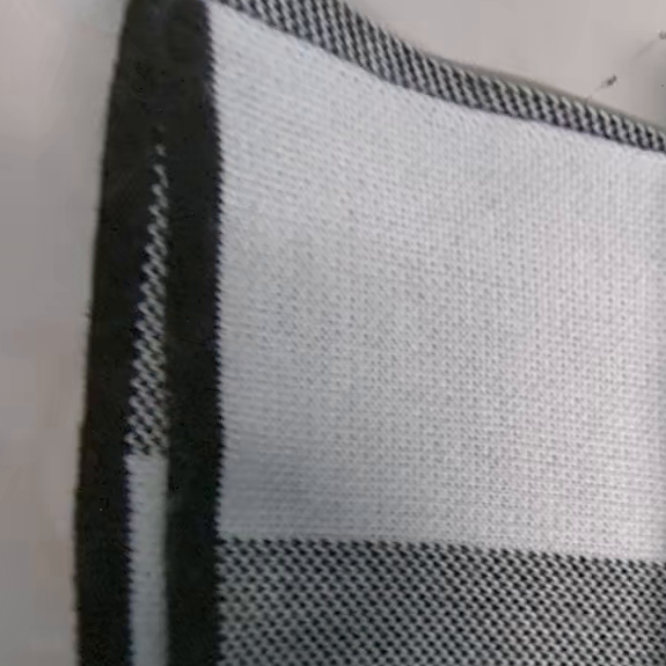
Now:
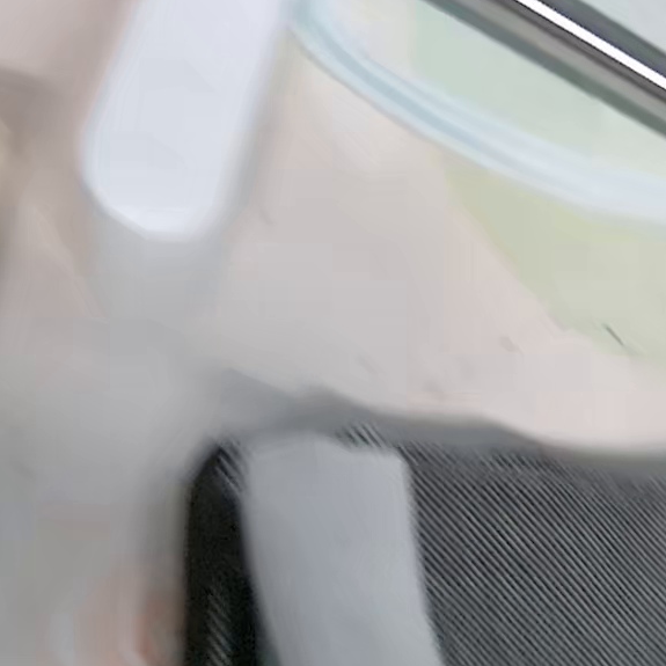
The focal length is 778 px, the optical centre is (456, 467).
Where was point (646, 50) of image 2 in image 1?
out of view
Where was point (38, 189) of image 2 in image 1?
out of view
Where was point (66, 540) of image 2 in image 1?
[43, 368]
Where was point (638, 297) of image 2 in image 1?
out of view
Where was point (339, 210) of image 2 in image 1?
out of view
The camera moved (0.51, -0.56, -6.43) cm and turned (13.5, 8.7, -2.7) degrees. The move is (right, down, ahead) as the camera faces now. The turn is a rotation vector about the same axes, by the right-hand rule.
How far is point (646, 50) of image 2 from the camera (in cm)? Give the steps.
Match in image 1: out of view, so can't triangulate
Estimated depth ≈ 27.0 cm
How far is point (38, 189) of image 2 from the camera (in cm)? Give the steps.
Match in image 1: out of view, so can't triangulate
Estimated depth ≈ 19.0 cm
